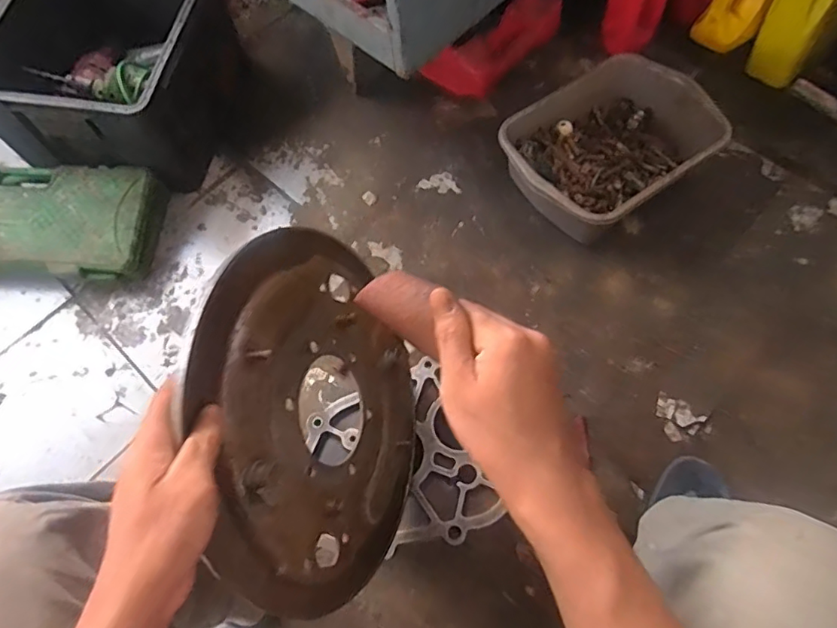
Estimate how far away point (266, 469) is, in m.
0.431
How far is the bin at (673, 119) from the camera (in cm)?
95.5
